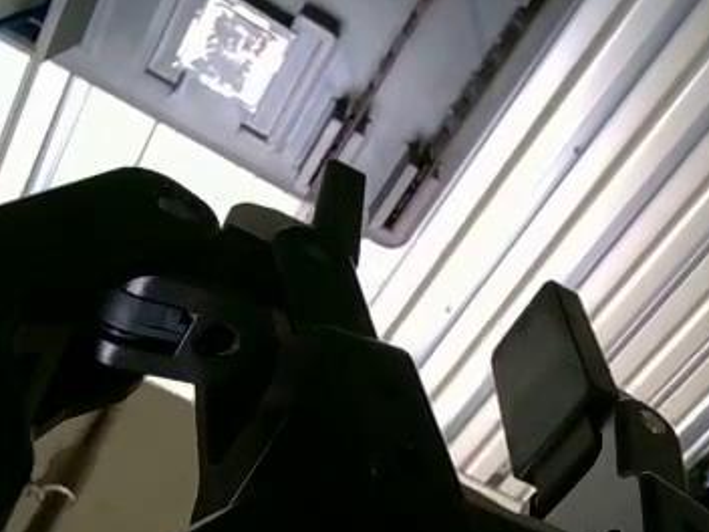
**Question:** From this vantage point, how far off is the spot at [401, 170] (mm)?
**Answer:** 330 mm

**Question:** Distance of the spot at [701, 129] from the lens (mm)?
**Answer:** 335 mm

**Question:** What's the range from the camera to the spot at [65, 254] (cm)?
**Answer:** 9.3 cm

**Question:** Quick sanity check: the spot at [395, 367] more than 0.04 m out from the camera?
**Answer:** yep

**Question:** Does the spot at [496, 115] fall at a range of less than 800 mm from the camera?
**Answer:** yep

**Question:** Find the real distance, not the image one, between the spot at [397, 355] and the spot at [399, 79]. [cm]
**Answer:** 25.0 cm

